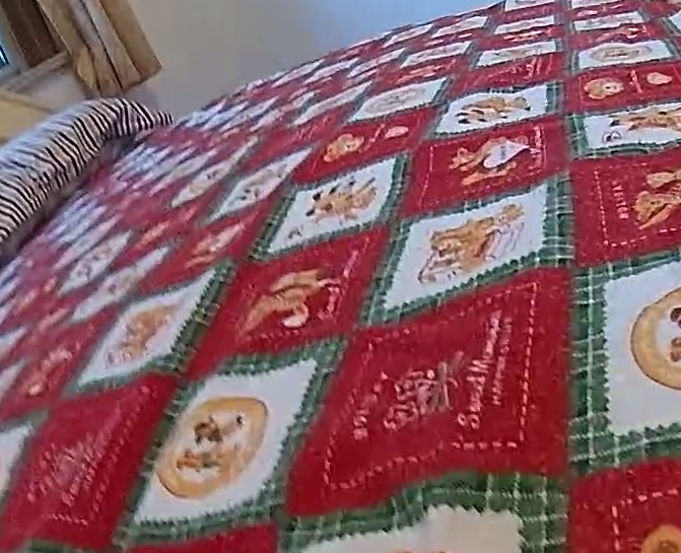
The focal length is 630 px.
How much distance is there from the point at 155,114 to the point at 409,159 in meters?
1.064

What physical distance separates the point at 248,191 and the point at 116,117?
87.6 centimetres

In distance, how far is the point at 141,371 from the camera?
1.038ft

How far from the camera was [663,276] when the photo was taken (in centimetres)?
19.7

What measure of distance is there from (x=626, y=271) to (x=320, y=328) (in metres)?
0.132

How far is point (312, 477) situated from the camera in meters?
0.202

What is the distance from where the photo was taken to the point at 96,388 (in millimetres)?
329

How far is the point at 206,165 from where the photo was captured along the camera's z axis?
0.684m

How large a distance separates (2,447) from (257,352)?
0.190 meters

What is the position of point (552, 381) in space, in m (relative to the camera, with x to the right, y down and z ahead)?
(0.065, 0.031, 0.181)

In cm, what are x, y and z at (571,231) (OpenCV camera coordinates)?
(9.3, -2.1, 24.6)

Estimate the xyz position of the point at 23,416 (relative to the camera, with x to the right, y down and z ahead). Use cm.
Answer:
(-20.4, 6.9, 35.4)

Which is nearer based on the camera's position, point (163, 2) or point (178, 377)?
point (178, 377)

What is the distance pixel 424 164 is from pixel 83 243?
467 mm

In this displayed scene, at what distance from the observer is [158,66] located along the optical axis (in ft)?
5.686

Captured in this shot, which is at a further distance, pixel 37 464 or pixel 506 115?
pixel 506 115

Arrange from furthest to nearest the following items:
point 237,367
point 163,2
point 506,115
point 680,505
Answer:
1. point 163,2
2. point 506,115
3. point 237,367
4. point 680,505

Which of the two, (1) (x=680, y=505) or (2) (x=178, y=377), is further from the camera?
(2) (x=178, y=377)

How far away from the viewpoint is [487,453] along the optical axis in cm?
17.0

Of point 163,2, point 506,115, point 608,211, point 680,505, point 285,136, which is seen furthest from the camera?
point 163,2

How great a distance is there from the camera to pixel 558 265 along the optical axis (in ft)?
0.751

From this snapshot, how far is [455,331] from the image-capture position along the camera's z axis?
22.8 centimetres

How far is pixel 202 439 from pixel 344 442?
2.92 inches
